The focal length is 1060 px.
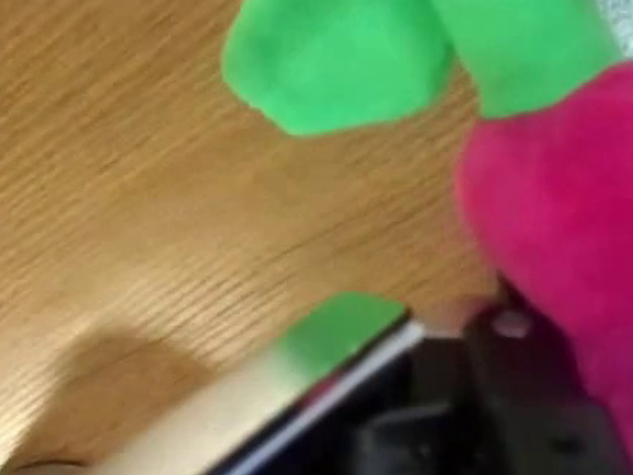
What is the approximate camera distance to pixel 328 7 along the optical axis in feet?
0.48

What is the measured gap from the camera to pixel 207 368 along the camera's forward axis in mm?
359

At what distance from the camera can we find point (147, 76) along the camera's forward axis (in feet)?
1.05

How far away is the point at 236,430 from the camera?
0.11 meters

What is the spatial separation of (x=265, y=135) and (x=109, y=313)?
0.09 metres

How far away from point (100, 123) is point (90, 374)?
0.09m

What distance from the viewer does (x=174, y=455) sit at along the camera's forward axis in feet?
0.35

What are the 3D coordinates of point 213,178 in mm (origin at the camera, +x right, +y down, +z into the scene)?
(-31, -18, 329)

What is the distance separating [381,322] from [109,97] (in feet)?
0.71

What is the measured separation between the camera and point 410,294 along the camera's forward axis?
32.9cm

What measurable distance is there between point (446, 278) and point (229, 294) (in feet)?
0.23

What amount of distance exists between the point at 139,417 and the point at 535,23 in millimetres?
276

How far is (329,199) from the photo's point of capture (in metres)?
0.32

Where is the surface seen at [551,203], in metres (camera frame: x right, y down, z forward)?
(0.029, -0.004, 0.129)

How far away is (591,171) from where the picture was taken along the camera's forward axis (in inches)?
5.01

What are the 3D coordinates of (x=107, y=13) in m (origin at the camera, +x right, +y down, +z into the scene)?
(-0.061, -0.066, 0.313)

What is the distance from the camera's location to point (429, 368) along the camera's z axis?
0.13 meters
